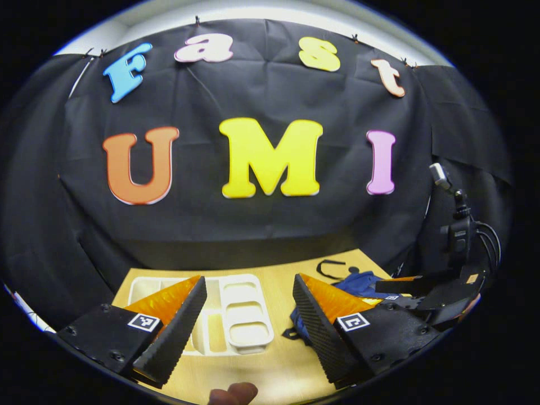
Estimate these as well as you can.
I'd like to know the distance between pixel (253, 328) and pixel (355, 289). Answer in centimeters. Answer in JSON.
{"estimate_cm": 31.2}
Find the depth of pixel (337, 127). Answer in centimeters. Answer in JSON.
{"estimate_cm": 58.6}
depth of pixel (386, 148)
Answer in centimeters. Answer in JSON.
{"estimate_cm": 61.3}
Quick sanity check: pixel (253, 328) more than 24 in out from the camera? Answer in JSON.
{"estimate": false}
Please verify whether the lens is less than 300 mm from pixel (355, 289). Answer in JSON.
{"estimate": false}
